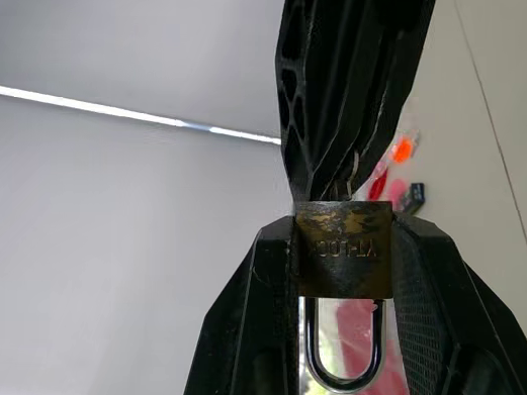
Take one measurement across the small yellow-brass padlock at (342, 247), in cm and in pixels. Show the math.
Physical size ≈ 2.4 cm
Edges: (342, 298), (343, 201)
Size in the image = √((343 − 342)² + (298 − 201)²) = 97 px
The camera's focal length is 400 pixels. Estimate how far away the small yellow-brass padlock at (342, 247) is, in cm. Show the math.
Distance = focal length × physical size ÷ size in the image = 400 × 2.4 ÷ 97 = 9.9 cm
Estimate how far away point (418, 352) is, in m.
0.07
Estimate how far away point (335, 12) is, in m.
0.09
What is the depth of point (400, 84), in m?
0.09
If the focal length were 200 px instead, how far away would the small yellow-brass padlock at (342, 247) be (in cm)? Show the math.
Distance = focal length × physical size ÷ size in the image = 200 × 2.4 ÷ 97 = 4.9 cm
